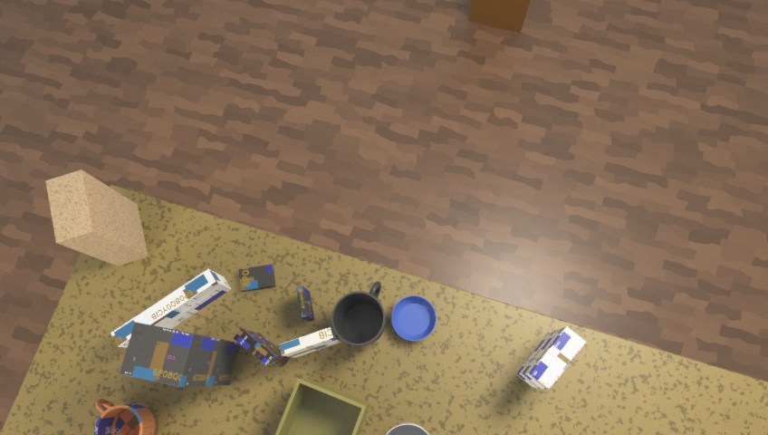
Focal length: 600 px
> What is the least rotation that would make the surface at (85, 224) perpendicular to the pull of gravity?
1 degree
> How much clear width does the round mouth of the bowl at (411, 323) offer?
8 centimetres
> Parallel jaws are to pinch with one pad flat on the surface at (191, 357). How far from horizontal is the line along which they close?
1 degree
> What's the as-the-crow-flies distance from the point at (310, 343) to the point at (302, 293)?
10 centimetres
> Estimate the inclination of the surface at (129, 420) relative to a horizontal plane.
0 degrees
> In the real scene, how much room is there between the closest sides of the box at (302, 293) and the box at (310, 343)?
4 centimetres
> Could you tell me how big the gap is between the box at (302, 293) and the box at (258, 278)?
6 centimetres
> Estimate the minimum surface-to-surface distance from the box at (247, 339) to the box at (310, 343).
1 centimetre
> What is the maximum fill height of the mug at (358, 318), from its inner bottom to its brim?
11 centimetres
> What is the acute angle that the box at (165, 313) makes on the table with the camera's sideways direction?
34 degrees
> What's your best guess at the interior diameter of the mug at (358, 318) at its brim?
8 centimetres
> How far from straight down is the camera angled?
15 degrees
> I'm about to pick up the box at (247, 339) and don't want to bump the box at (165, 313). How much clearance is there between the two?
10 centimetres
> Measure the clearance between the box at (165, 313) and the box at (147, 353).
3 centimetres
